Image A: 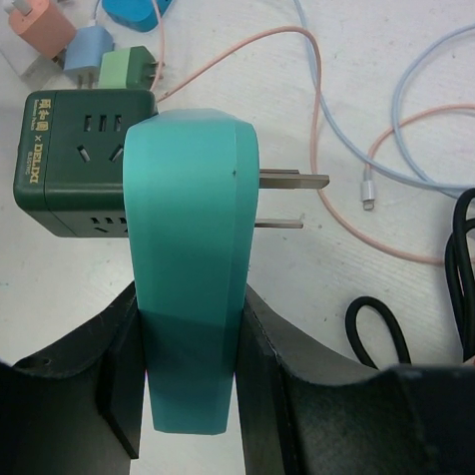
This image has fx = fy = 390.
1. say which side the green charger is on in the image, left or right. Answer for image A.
left
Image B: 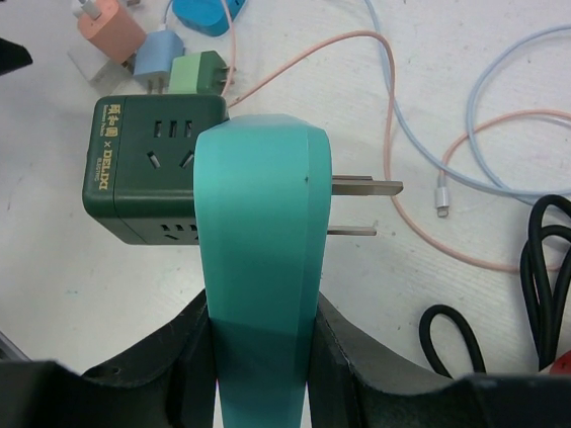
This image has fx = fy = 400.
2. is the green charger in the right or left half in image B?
left
